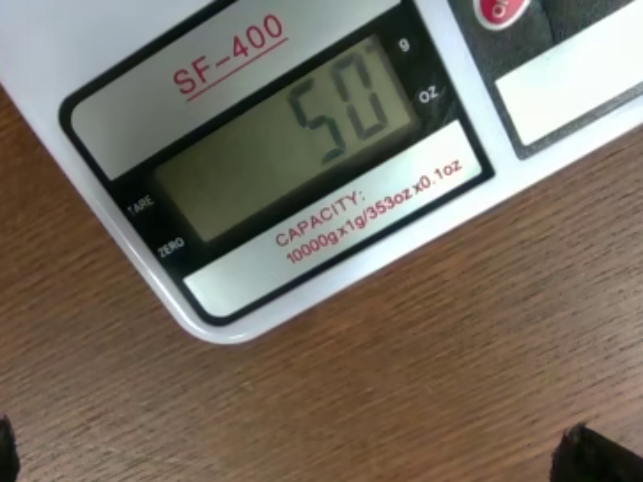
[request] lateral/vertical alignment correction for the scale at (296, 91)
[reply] 0.0 inches to the right and 2.0 inches up
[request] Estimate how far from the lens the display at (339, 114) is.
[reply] 4.4 inches
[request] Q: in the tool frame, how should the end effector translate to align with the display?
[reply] 0.4 inches to the right and 1.9 inches up
